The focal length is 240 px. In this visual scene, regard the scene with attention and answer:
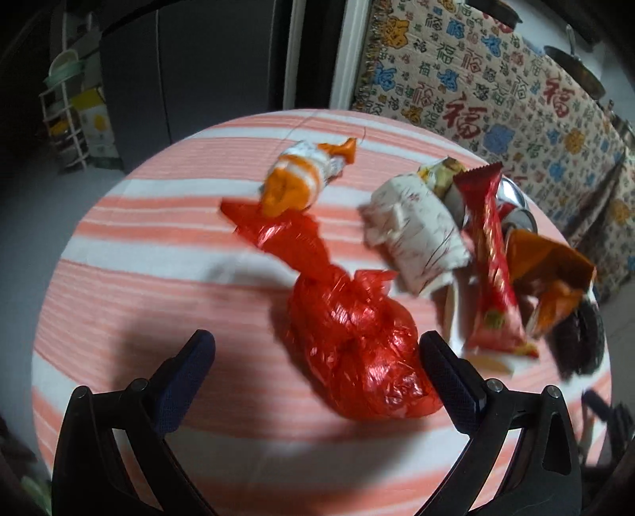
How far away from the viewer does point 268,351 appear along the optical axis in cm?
12.0

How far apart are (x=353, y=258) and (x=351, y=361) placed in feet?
0.271

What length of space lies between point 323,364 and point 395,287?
0.078 m

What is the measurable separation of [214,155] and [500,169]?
0.255 m

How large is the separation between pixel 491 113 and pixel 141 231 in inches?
29.34

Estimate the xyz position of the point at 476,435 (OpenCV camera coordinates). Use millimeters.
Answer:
(46, 50, 46)

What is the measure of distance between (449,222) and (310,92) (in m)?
0.543

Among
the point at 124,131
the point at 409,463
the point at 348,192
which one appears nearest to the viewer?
the point at 409,463

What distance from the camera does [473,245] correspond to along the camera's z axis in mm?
128

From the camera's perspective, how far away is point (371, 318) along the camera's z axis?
0.097 meters

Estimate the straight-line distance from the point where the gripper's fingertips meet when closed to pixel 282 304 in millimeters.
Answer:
23

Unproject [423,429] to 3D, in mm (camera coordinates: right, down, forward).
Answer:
(58, 90, 100)

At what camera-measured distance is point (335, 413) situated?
0.344 ft

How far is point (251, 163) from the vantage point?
214mm

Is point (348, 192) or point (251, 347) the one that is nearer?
point (251, 347)

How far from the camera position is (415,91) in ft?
1.532

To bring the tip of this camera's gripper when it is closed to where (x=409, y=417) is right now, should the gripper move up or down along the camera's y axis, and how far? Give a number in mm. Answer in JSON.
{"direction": "down", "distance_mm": 37}

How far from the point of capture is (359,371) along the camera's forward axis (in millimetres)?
87

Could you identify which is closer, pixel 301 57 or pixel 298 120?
pixel 298 120

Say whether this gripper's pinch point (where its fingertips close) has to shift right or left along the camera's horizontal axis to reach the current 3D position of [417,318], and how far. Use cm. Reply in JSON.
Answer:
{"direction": "right", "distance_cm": 6.3}

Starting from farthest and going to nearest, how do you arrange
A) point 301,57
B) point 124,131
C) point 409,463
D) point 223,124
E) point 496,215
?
point 124,131 → point 301,57 → point 223,124 → point 496,215 → point 409,463

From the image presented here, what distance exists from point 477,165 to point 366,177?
0.240 metres

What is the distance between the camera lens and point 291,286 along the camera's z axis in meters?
0.144

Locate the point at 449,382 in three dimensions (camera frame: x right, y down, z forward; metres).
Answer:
(0.050, 0.045, 0.074)

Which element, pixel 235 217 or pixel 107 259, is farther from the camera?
pixel 107 259

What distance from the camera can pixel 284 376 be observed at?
114mm

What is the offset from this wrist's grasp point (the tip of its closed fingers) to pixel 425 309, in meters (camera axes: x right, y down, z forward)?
(0.071, -0.005, 0.014)
